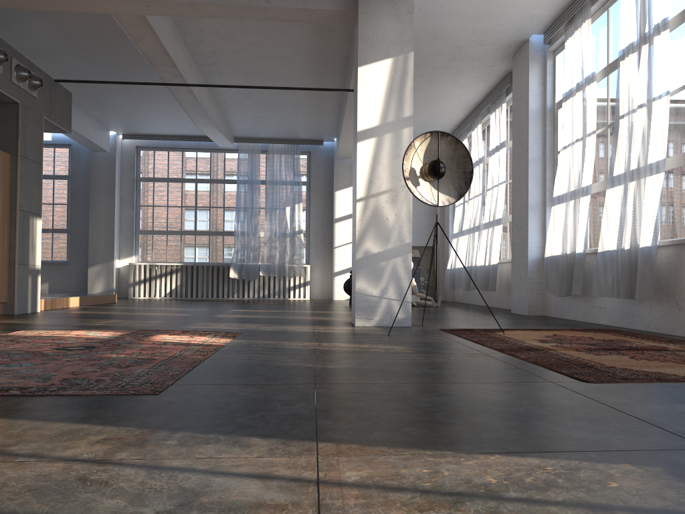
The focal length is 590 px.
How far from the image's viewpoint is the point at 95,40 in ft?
28.6

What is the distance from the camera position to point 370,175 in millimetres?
6151

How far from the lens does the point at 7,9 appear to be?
305 inches

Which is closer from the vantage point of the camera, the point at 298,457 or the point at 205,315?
the point at 298,457

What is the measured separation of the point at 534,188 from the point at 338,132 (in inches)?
228

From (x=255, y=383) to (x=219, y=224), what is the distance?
12601 millimetres

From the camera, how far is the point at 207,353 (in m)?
3.74

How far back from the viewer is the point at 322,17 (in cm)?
651

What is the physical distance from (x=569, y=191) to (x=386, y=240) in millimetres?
2832

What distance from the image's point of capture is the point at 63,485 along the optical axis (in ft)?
4.34

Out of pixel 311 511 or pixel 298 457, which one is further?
pixel 298 457

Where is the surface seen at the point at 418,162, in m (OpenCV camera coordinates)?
(0.49, -1.05, 5.79)

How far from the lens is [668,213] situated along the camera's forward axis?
5.70 meters

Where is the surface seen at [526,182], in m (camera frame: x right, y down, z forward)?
(2.29, -1.26, 8.53)

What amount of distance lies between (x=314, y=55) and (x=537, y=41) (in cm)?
333

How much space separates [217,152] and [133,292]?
158 inches

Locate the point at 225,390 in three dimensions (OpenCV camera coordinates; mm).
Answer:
(-594, 505, 2482)

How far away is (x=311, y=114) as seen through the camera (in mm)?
12444

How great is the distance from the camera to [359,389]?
254 cm

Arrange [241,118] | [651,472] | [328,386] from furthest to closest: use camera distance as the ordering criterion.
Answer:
[241,118]
[328,386]
[651,472]

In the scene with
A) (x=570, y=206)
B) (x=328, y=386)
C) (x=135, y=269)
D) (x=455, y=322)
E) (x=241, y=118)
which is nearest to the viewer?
(x=328, y=386)

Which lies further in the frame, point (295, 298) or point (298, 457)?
point (295, 298)

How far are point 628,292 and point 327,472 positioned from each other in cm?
508
